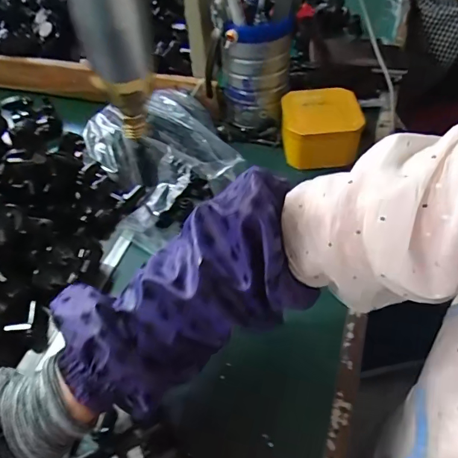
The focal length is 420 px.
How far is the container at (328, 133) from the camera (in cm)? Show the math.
Edges: (281, 124), (365, 124)
Real size ≈ 11.6 cm
Size in pixels = 365 − 281 = 84 px
Depth = focal length × real size ÷ size in pixels = 420 × 11.6 ÷ 84 = 58.0 cm
